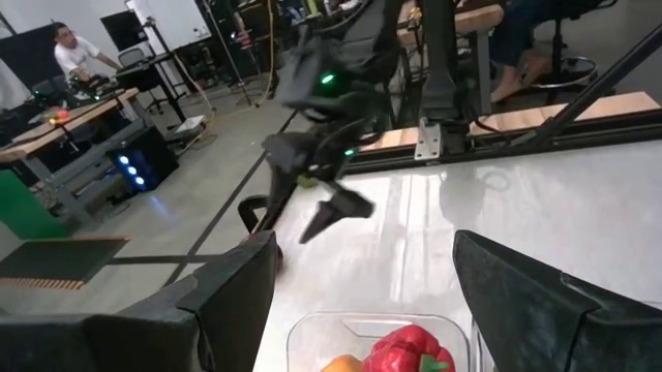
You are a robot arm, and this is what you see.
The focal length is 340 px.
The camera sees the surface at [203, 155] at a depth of 3.76 m.
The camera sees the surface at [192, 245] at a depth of 2.33 m.
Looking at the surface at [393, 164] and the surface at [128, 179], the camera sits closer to the surface at [393, 164].
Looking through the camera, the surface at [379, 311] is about 0.45 m away.
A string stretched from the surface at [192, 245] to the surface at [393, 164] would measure 2.01 m.
